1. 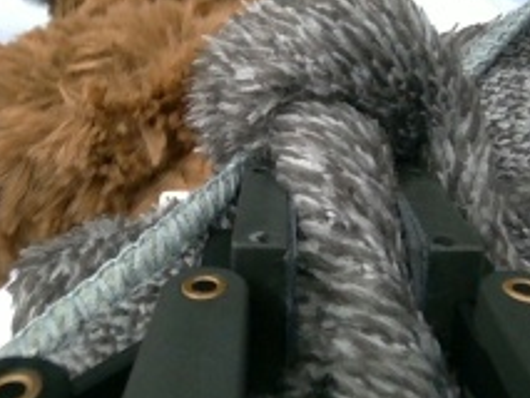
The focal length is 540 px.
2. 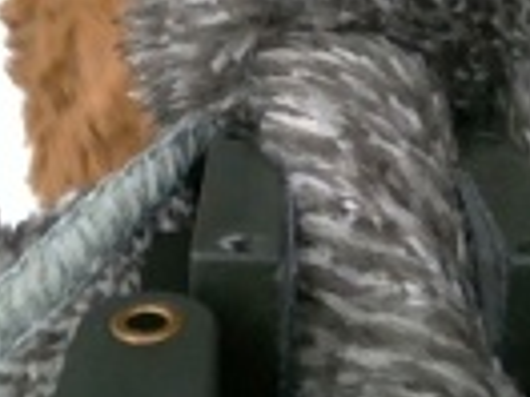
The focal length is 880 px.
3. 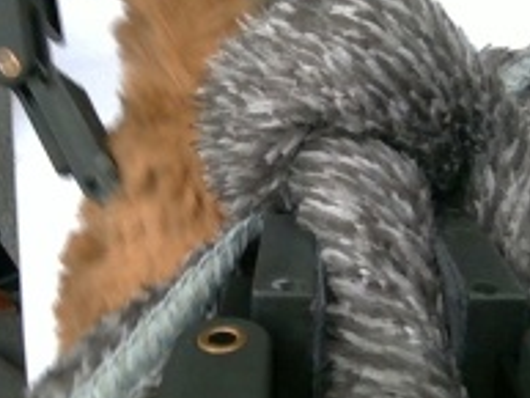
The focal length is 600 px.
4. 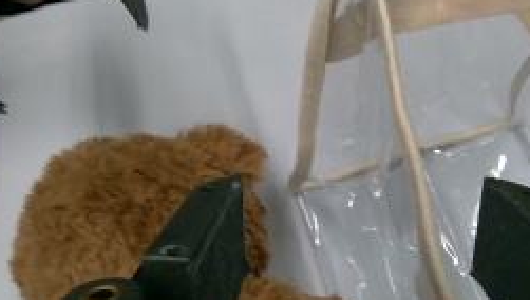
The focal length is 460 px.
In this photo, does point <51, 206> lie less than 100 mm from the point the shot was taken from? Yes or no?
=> no
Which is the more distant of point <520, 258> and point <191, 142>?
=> point <191, 142>
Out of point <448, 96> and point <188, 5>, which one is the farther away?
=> point <188, 5>
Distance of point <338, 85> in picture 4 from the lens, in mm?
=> 415
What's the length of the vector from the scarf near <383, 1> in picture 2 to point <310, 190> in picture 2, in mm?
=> 23
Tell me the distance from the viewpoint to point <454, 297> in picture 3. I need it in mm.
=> 77
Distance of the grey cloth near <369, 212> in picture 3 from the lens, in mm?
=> 82
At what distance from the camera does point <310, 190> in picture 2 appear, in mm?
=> 86
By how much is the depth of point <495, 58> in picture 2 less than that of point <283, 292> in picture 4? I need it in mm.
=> 132
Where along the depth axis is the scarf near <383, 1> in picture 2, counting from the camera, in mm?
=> 93
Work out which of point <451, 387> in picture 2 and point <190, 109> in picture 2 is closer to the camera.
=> point <451, 387> in picture 2
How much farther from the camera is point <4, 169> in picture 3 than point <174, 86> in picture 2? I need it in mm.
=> 1180
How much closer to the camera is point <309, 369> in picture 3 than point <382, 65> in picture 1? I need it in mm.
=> 20
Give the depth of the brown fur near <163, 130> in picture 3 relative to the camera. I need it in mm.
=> 153
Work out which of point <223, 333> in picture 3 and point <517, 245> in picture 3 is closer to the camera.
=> point <223, 333> in picture 3
